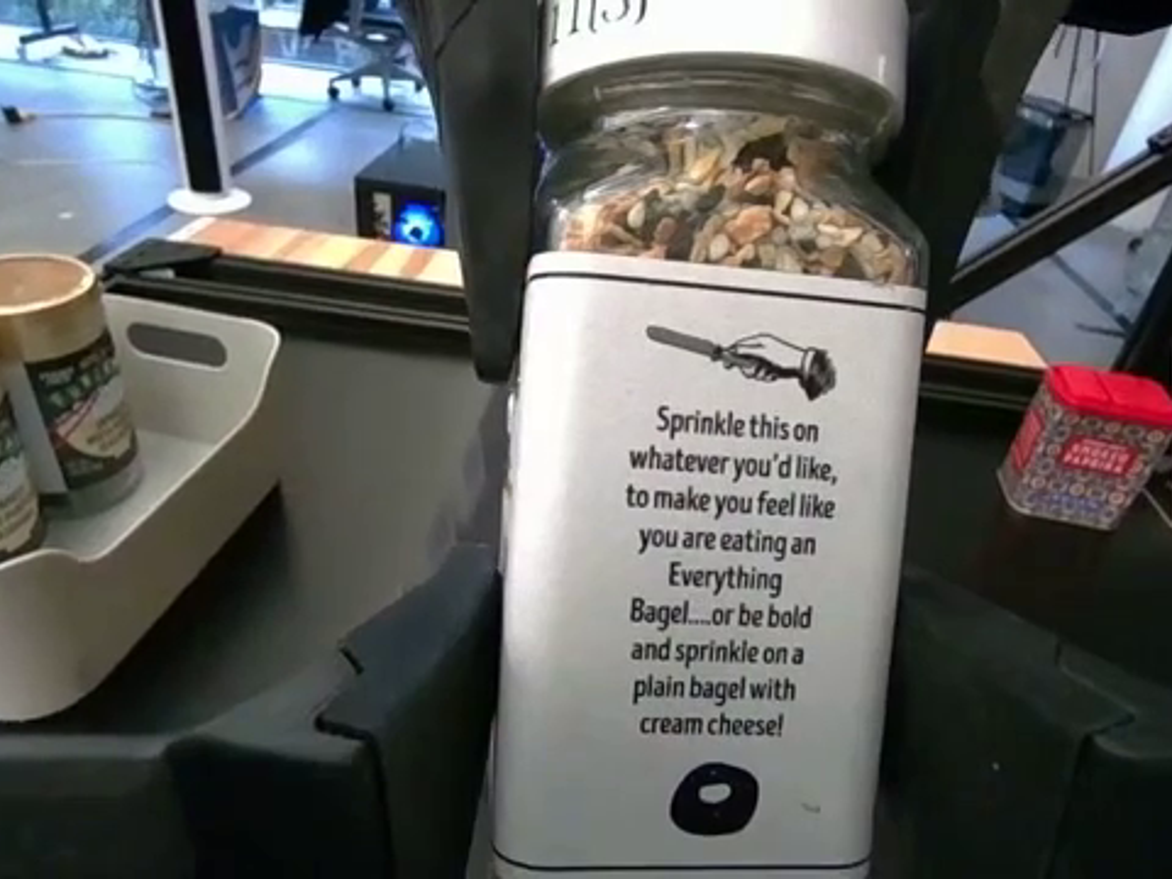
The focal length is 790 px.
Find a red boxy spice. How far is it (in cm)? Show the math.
Location: (1104, 416)
Edge pixels: (1056, 518), (1124, 374)
Apparent span = √((1124 − 1056)² + (518 − 374)²) = 159 px
Real span ≈ 9.1 cm
Depth = focal length × real span ÷ apparent span = 790 × 9.1 ÷ 159 = 45.2 cm
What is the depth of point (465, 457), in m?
0.47
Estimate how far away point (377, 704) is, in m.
0.06
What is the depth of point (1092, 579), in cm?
43.2
